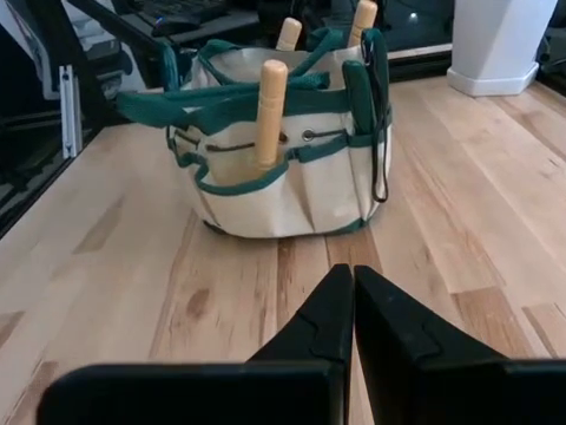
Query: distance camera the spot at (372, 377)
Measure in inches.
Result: approx. 3.2 inches
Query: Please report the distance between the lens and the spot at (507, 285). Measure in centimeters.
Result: approx. 27.2 centimeters
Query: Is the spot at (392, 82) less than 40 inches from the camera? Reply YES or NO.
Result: YES
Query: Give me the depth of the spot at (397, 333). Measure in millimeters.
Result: approx. 64 millimeters
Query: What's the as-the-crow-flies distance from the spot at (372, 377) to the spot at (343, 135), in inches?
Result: approx. 8.9 inches
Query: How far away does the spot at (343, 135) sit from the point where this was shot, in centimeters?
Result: approx. 28.4 centimeters
